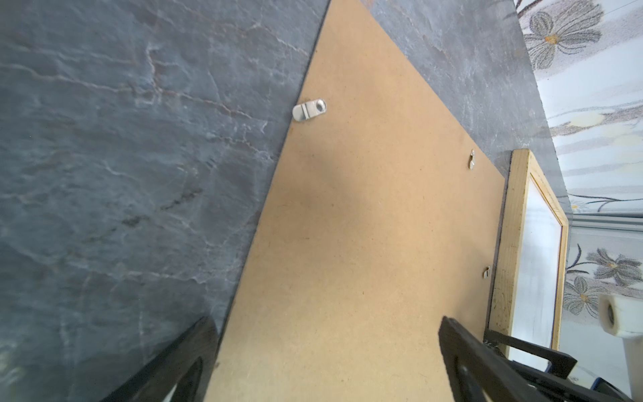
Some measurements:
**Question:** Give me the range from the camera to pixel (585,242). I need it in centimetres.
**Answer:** I'd say 67.2 cm.

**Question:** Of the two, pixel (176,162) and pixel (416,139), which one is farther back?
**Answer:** That's pixel (416,139).

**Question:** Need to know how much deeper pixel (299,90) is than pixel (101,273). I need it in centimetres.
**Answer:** Something like 4.4 cm.

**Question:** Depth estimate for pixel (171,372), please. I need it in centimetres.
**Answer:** That's 6.9 cm.

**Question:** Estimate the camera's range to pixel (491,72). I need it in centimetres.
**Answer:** Close to 27.9 cm.

